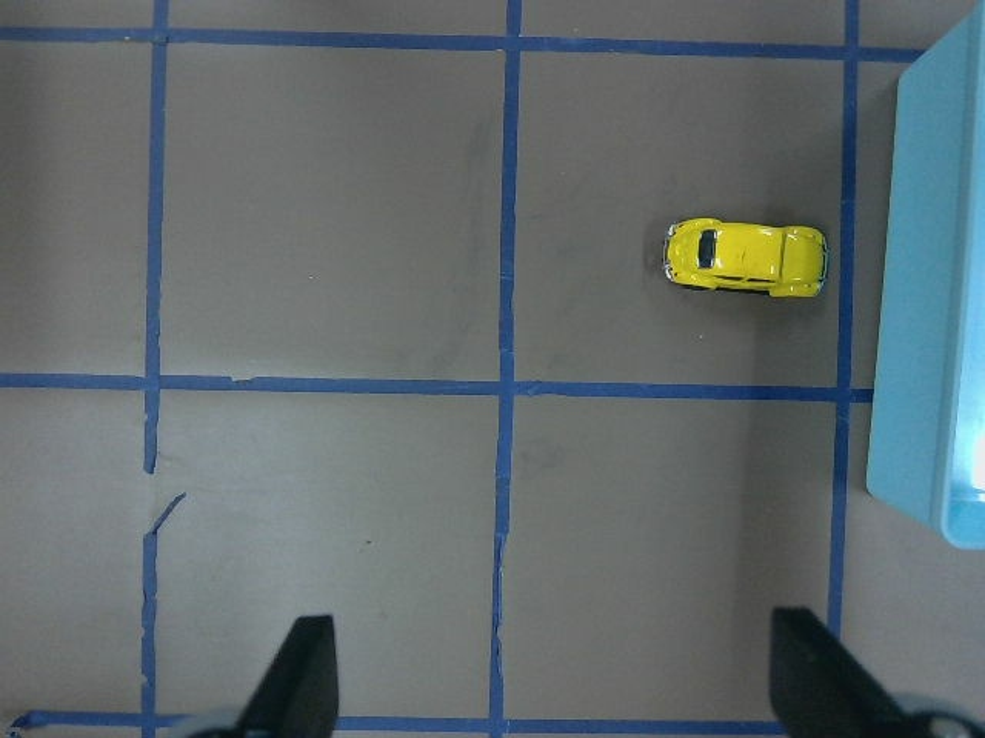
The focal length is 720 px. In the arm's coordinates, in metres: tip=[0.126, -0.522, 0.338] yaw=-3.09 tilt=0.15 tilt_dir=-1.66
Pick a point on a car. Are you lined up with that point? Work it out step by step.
Car: pixel (710, 254)
Going straight down, the gripper lands at: (506, 470)
Offset right in the image: about 0.137 m
Offset up in the image: about 0.142 m
Image right, in the arm's axes = (cos(yaw), sin(yaw)) = (cos(-3.09), sin(-3.09)) = (-0.999, -0.052)
Image up, in the arm's axes = (-sin(yaw), cos(yaw)) = (0.052, -0.999)
Move = offset right * image right + offset up * image up = 0.137 * (-0.999, -0.052) + 0.142 * (0.052, -0.999) = (-0.129, -0.149) m
Target = tip + move = (0.126, -0.522) + (-0.129, -0.149) = (-0.003, -0.671) m
Distance to move = sqrt((-0.129)^2 + (-0.149)^2) = 0.197 m
Lined up (within 0.02 m)? 0.197 >= 0.02, so no
